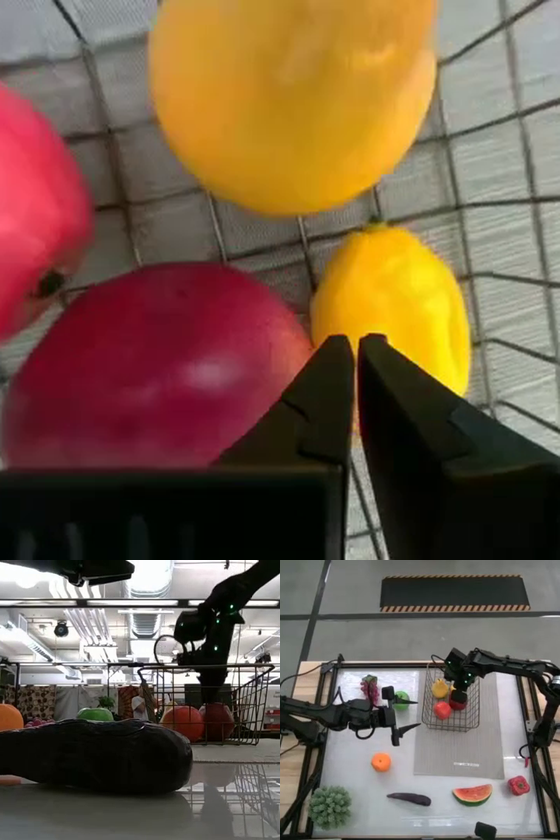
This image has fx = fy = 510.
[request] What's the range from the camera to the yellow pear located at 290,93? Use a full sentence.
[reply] The yellow pear located at 290,93 lies at roughly 106 mm from the camera.
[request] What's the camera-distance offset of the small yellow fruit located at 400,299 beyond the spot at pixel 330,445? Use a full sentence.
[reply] The extra depth of the small yellow fruit located at 400,299 over the spot at pixel 330,445 is 92 mm.
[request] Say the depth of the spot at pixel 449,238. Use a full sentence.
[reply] The spot at pixel 449,238 is at a depth of 184 mm.
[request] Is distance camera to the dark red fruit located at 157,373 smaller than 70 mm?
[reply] Nope
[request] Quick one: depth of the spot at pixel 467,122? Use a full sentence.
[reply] Relative to the camera, the spot at pixel 467,122 sits at a depth of 181 mm.
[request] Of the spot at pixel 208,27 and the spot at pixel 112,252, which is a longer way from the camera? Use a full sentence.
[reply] In this photo, of the spot at pixel 208,27 and the spot at pixel 112,252, the more distant one is the spot at pixel 112,252.
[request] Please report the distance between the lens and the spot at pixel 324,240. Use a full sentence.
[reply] The distance from the camera to the spot at pixel 324,240 is 183 mm.
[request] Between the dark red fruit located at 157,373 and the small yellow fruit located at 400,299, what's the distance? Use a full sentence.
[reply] Between the dark red fruit located at 157,373 and the small yellow fruit located at 400,299, the distance is 74 mm.
